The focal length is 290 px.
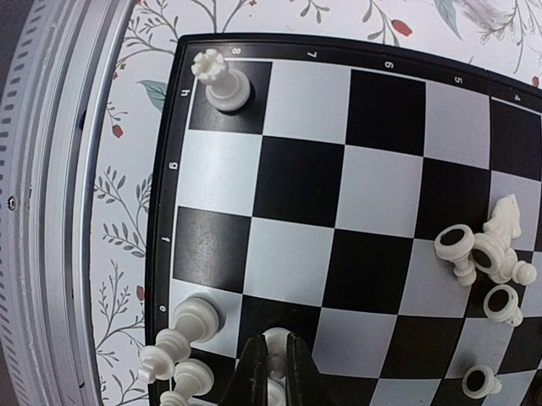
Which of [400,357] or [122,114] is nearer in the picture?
[400,357]

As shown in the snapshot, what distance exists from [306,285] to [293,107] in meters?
0.07

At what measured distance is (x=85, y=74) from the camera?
0.14m

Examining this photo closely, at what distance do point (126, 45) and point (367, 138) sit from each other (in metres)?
0.14

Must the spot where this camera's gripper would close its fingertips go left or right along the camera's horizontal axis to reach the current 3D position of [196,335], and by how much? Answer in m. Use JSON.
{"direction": "left", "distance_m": 0.030}

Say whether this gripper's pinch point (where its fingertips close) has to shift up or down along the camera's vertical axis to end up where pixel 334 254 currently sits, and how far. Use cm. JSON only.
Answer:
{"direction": "up", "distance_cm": 3.2}

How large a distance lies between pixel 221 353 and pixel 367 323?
0.06 metres

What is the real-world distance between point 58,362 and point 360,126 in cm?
24.7

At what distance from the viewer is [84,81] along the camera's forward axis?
5.53 inches

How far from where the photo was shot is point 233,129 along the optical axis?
11.0 cm

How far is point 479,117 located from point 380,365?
0.368 ft

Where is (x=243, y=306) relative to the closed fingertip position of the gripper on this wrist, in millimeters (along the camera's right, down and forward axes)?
(-13, -10, 17)

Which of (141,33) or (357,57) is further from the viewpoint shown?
(141,33)

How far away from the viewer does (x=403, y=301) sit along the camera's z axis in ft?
0.33

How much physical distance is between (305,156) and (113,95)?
113 millimetres

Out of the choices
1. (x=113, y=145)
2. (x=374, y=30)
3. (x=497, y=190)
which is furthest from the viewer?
(x=113, y=145)

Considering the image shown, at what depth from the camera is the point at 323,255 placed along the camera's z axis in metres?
0.11

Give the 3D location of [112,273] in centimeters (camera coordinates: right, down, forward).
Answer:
(-8.8, 4.0, 13.9)

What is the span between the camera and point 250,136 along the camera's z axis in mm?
109

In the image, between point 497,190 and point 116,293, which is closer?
point 497,190

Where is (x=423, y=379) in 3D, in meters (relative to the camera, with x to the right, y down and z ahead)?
(0.067, 0.080, 0.099)

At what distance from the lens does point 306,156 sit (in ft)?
0.35

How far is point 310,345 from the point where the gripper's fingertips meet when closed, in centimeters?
2.0

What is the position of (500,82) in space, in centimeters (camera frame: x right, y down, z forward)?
(10.1, -5.2, 9.2)

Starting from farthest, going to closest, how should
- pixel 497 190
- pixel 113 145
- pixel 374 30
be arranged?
pixel 113 145, pixel 374 30, pixel 497 190

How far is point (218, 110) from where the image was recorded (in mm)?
111

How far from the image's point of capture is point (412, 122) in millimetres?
100
